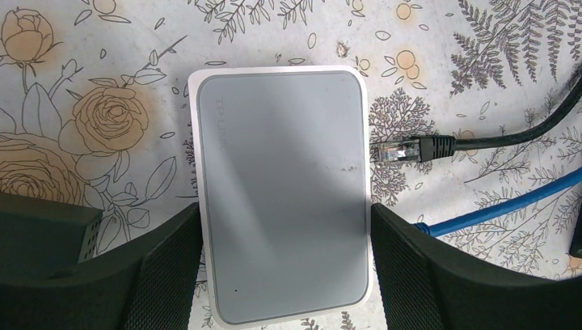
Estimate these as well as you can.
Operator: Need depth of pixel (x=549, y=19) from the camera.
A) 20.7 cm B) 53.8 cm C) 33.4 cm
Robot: A) 20.7 cm
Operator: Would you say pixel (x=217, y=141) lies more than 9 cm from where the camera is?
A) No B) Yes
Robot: B) Yes
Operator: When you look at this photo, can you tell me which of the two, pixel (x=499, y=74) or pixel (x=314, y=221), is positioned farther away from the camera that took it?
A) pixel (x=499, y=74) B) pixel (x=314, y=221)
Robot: A) pixel (x=499, y=74)
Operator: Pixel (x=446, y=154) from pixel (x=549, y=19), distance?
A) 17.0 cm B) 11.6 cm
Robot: B) 11.6 cm
